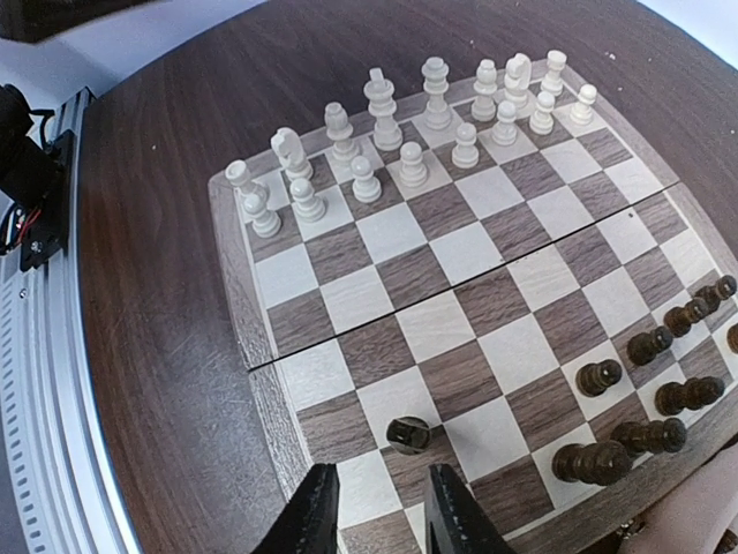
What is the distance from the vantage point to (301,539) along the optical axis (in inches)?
2.38

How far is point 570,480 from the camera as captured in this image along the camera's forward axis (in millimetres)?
138

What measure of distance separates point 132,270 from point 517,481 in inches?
11.31

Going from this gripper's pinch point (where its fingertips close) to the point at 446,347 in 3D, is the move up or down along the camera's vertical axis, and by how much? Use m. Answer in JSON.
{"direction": "up", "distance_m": 0.020}

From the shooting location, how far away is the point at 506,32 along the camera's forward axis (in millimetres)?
321

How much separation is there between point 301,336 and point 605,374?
14.2 cm

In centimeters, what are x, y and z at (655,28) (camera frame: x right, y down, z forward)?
(33.2, -29.0, 31.4)

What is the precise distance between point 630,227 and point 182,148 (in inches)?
13.79

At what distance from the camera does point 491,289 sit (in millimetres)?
187

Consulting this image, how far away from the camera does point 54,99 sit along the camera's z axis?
410 millimetres

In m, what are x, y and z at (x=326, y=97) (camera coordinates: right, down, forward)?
(-0.040, -0.148, 0.305)

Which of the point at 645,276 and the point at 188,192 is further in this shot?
the point at 188,192

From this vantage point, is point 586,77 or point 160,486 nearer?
point 160,486

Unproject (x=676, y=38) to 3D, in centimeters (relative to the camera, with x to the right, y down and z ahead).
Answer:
(35.4, -27.6, 30.4)

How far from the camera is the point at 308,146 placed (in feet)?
0.817

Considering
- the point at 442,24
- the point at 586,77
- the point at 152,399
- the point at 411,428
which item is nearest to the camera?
the point at 411,428

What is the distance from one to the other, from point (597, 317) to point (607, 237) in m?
0.049

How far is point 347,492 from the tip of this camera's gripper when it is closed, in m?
0.078

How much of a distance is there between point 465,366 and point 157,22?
550 millimetres

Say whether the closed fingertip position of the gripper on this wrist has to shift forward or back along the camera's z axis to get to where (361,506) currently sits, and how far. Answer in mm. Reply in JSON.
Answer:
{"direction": "forward", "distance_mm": 61}

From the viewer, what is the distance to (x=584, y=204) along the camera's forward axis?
199 mm

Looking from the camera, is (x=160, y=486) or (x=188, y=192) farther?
(x=188, y=192)

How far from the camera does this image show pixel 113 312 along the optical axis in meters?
0.246

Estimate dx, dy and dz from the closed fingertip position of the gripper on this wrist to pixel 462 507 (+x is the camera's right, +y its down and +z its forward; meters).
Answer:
(0.017, -0.007, -0.023)

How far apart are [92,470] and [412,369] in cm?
22.8

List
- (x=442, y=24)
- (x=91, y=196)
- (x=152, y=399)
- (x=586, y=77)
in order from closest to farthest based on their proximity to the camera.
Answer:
(x=152, y=399)
(x=586, y=77)
(x=91, y=196)
(x=442, y=24)

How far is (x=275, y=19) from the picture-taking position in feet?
1.295
